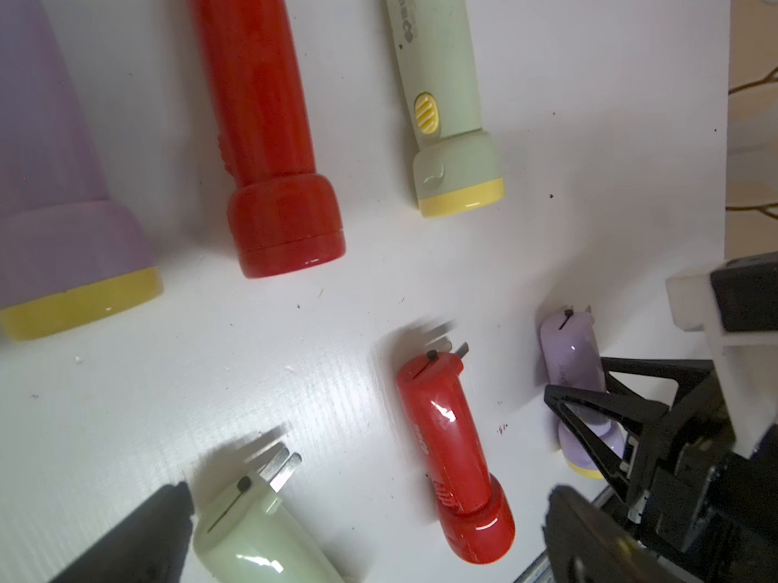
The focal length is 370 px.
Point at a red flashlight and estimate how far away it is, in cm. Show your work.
Location: (476, 518)
Edges: (424, 355), (490, 562)
Apparent size = sqrt((490 - 424)^2 + (562 - 355)^2) = 217 px
True size ≈ 12.4 cm
Distance from the camera = focal length * true size / apparent size = 370 * 12.4 / 217 = 21.1 cm
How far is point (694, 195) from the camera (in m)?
0.389
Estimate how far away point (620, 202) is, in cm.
32.0
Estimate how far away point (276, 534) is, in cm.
16.1
